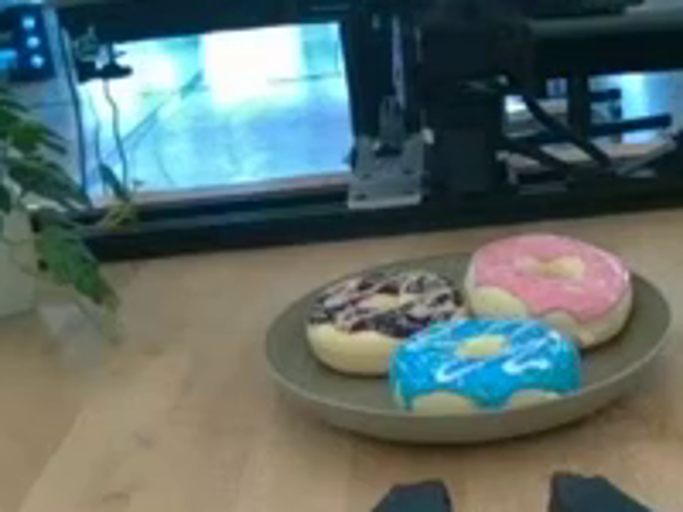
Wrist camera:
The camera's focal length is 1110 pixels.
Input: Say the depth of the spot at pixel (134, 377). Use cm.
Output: 55 centimetres
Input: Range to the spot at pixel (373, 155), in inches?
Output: 31 inches
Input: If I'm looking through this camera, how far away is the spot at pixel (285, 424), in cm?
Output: 49 centimetres
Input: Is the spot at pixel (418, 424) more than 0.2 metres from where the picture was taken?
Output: Yes
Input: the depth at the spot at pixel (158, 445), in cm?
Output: 48 centimetres
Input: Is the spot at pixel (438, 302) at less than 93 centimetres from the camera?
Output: Yes
